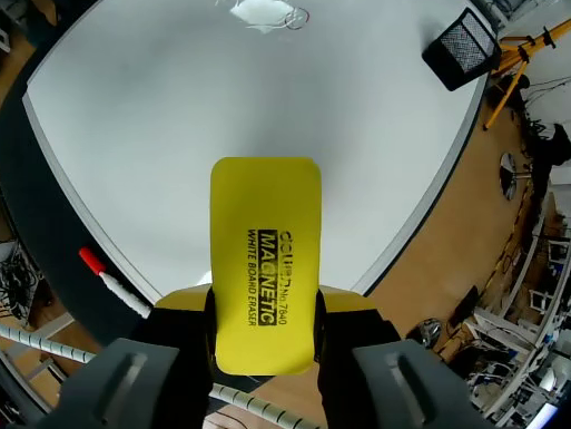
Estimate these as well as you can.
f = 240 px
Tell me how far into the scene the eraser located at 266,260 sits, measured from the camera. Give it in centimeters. 9.3
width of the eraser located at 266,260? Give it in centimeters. 4.6
